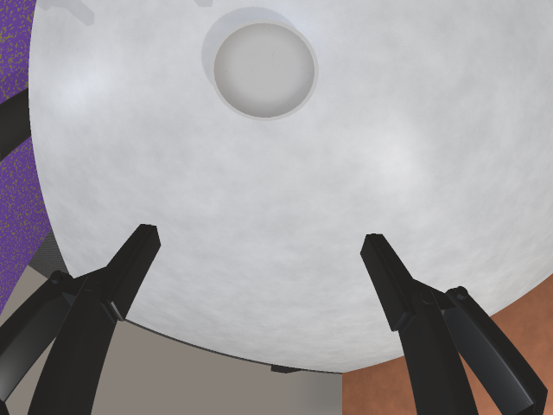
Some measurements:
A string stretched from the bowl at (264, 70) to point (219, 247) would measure 227mm.
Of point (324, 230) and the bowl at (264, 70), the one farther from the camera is point (324, 230).
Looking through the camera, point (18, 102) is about 212mm away.
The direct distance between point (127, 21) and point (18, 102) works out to 321mm.
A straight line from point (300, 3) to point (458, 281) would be 475mm long.
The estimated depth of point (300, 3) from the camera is 127mm.
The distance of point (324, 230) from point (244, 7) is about 234mm.
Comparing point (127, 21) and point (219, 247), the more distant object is point (219, 247).
